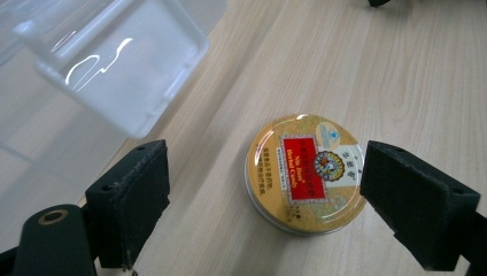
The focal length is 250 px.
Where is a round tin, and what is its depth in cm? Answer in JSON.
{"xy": [304, 162], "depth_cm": 14.2}
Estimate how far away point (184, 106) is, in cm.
18.5
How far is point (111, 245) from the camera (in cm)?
6.5
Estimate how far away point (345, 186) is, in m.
0.136
